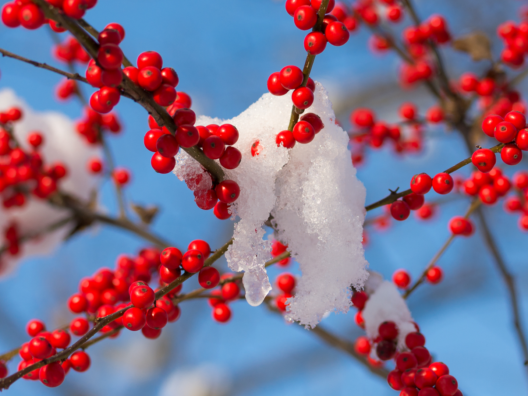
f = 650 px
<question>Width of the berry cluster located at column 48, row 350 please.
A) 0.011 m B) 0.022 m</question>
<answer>B</answer>
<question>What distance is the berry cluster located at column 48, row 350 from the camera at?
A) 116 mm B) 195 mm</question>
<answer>B</answer>
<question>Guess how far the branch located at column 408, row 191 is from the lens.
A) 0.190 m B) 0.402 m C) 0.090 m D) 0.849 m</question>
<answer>A</answer>
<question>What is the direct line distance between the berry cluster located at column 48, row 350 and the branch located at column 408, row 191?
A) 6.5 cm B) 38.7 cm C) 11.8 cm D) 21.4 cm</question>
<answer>C</answer>
